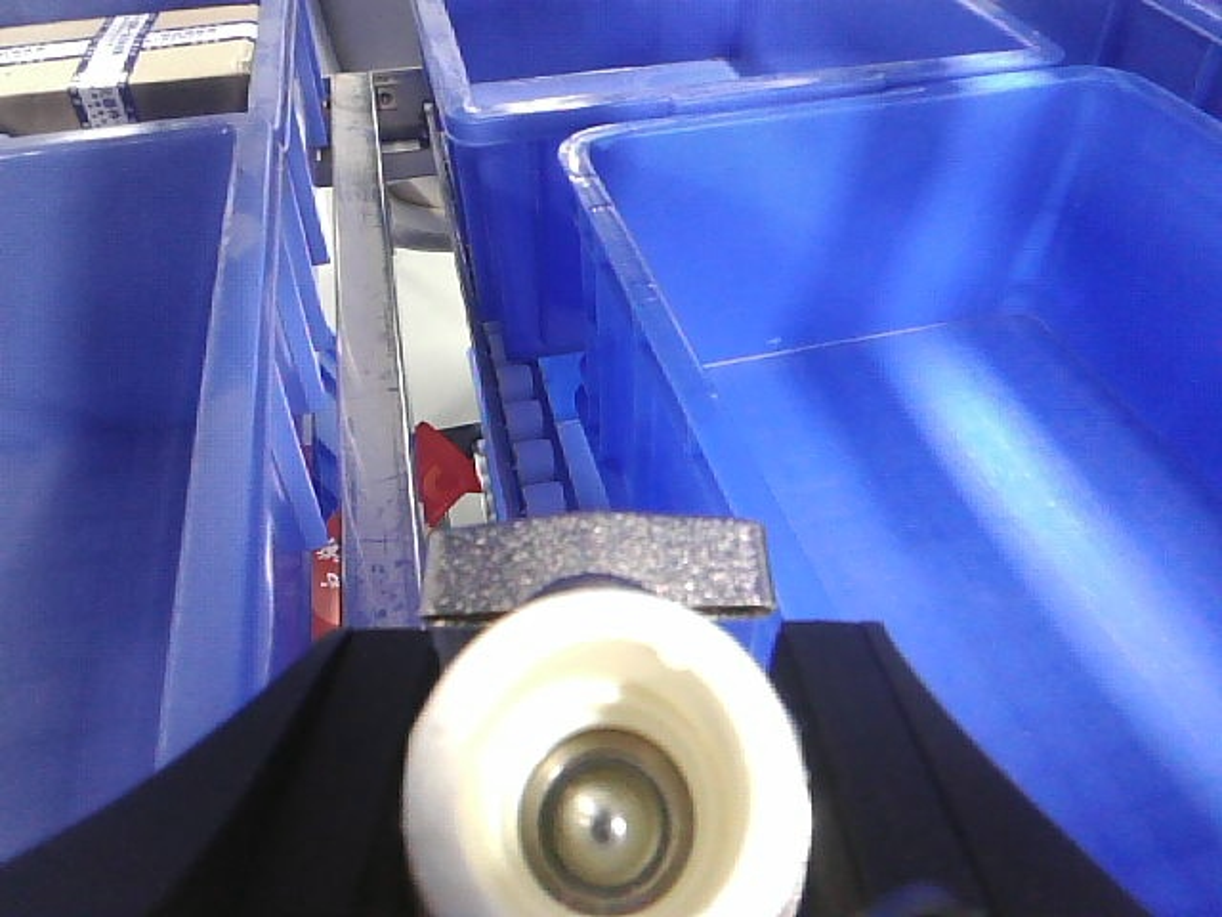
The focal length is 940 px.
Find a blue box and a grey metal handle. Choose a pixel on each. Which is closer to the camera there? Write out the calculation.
Blue box: at (917, 440), depth: about 52.6 cm
Grey metal handle: at (596, 570), depth: about 10.3 cm
Depths: 10.3 < 52.6
Closer to the camera: grey metal handle
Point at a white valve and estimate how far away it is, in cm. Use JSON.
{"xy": [608, 669], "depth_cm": 9.1}
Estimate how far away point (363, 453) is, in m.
0.475
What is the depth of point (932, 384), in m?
0.559
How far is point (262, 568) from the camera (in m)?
0.248
